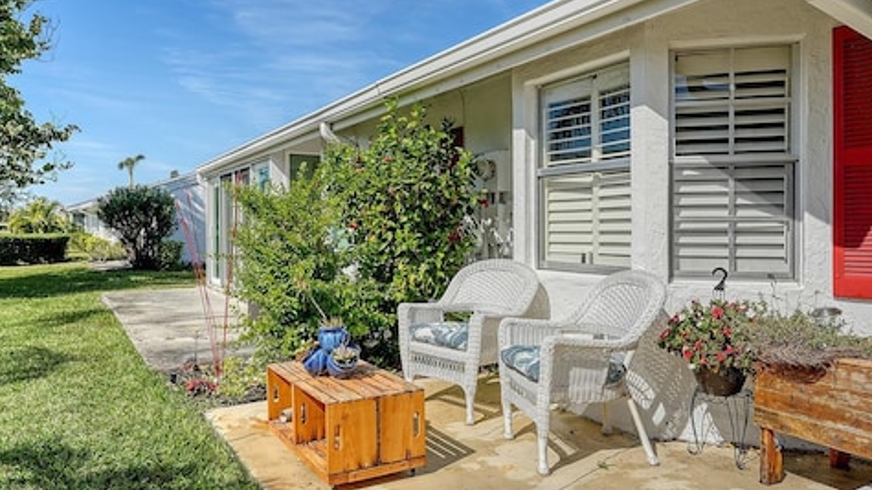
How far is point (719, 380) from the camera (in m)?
3.521
